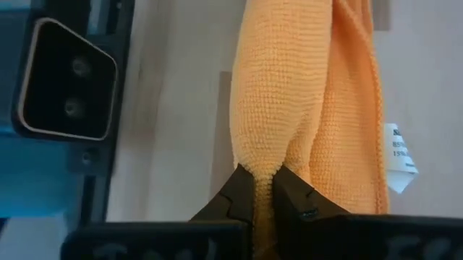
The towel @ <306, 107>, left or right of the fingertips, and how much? Approximately 0.8 inches right.
